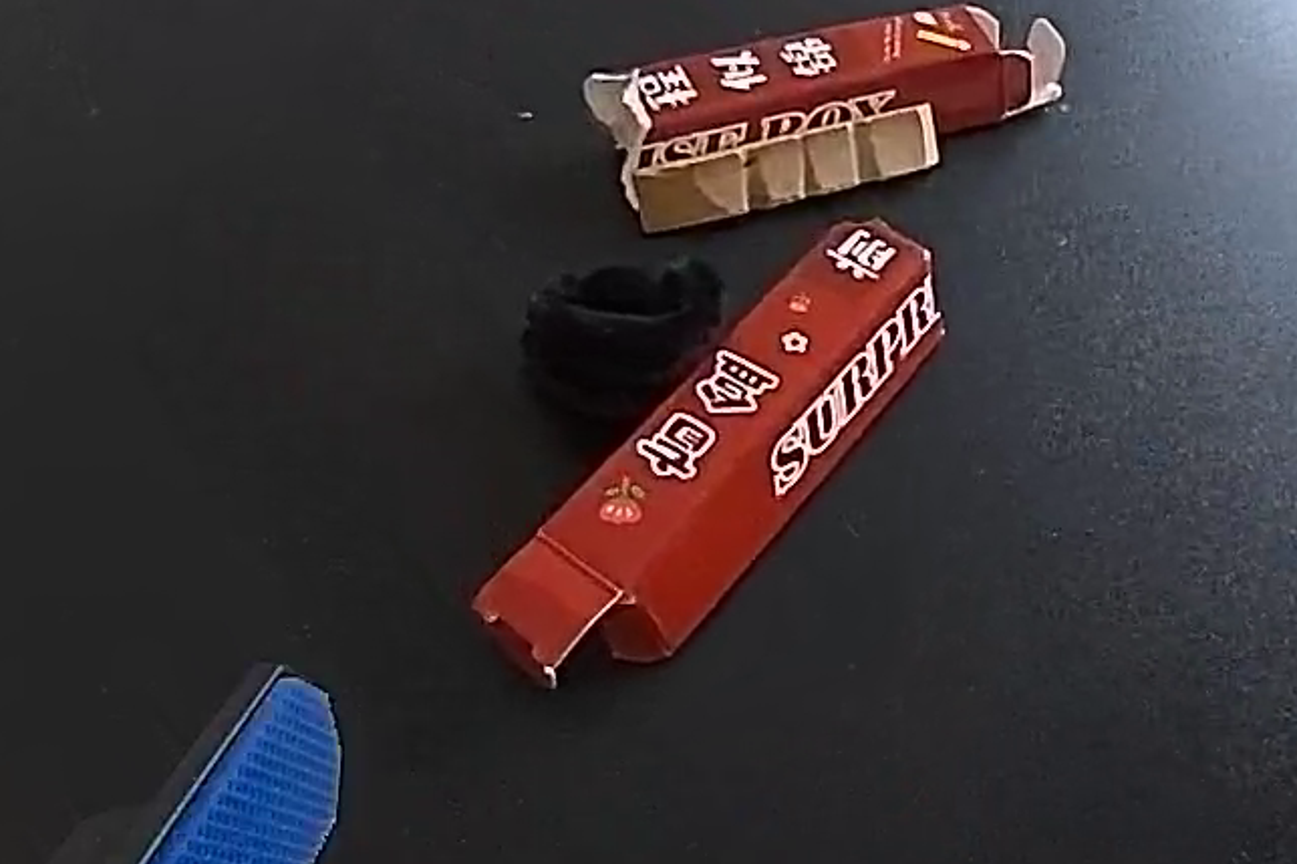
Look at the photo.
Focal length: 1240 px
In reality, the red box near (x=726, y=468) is 27 mm wide.
